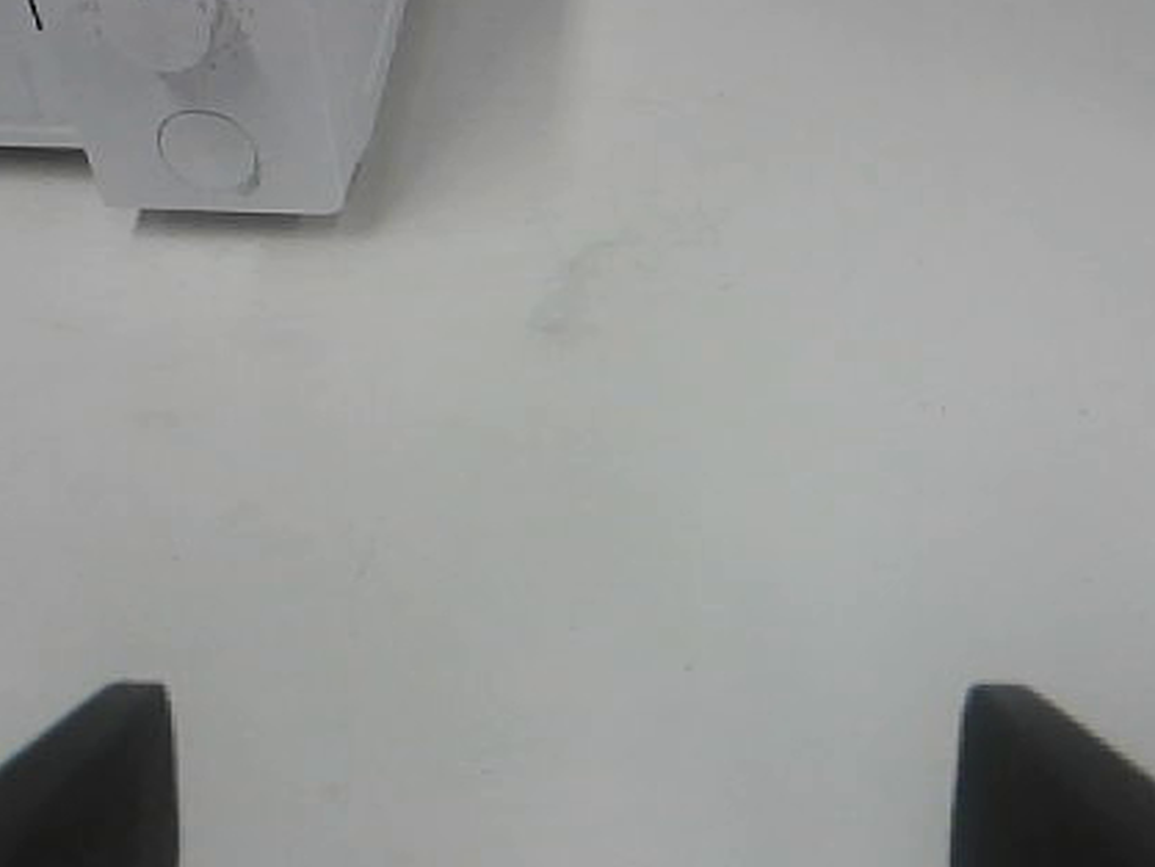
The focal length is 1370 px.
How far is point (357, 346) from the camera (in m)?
0.505
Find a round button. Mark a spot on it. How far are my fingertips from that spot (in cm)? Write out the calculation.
Where the fingertips would meet: pixel (572, 776), depth ≈ 12.0 cm
Round button: pixel (161, 4), depth ≈ 44.5 cm
Forward = object depth − fingertip depth = 44.5 − 12.0 = 32.5 cm
Right of the fingertips ≈ -13.1 cm
Down from the fingertips ≈ -16.4 cm
Distance = √(forward² + right² + down²) = √(32.5² + (-13.1)² + (-16.4)²) = 38.7 cm
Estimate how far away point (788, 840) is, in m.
0.375
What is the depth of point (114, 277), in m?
0.532
